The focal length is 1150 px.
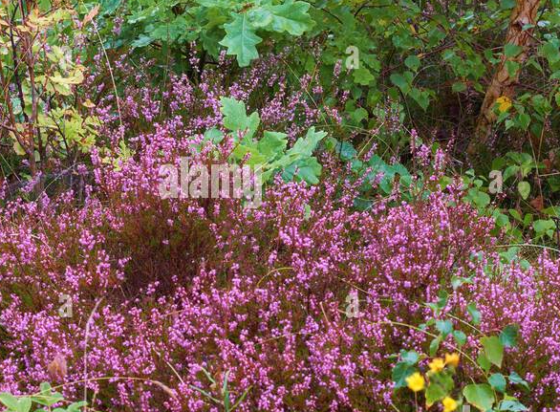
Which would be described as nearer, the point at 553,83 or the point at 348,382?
the point at 348,382

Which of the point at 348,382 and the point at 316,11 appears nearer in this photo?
the point at 348,382

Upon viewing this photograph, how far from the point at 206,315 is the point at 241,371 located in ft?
0.90

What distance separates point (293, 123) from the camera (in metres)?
4.89

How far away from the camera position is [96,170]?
158 inches

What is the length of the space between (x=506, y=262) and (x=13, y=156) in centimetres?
200

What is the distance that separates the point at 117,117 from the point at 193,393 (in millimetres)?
1788

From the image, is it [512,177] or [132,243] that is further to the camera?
[512,177]

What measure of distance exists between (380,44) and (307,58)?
0.64 metres

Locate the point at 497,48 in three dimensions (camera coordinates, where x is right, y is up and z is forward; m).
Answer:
(1.00, 0.73, 5.41)

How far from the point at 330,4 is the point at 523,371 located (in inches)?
92.4

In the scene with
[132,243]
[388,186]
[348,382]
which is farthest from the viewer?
[388,186]

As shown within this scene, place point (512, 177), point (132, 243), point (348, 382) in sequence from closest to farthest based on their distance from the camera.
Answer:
point (348, 382), point (132, 243), point (512, 177)

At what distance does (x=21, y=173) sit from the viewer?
4632 millimetres

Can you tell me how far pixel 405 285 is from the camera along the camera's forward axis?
346 centimetres

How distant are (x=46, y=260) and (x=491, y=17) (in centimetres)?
255

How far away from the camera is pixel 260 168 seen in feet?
13.1

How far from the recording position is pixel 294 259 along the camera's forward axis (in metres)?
3.53

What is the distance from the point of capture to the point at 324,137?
183 inches

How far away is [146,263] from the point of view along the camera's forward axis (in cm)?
375

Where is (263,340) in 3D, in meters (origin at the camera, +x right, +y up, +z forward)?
(-0.05, -0.37, 3.14)

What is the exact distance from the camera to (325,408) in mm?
2996

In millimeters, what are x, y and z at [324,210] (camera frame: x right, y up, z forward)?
(151, -17, 3948)
